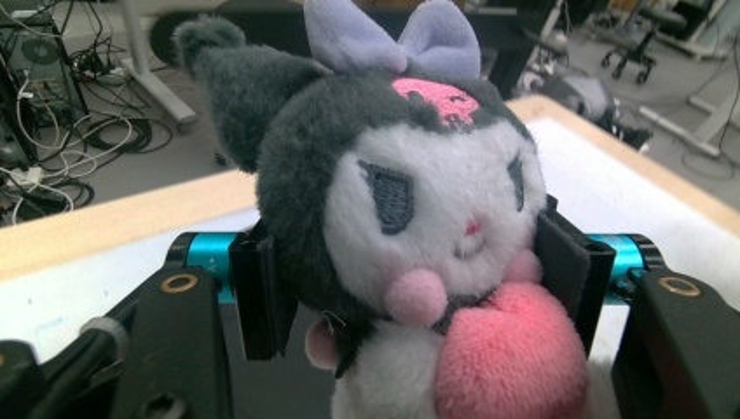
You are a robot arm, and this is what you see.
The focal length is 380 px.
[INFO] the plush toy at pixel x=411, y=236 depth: 2.7 inches
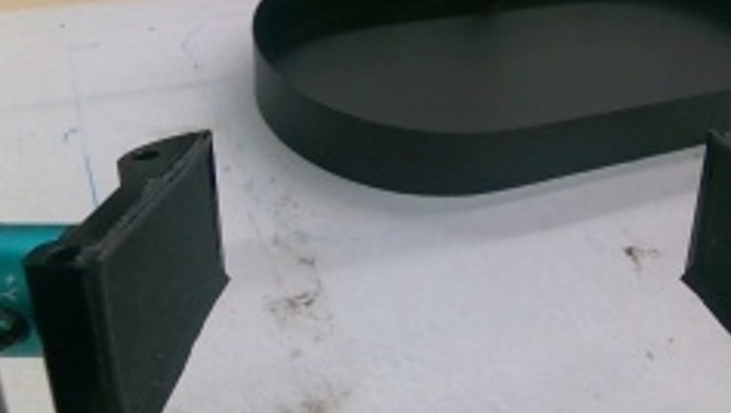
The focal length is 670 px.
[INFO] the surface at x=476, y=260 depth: 9.1 inches
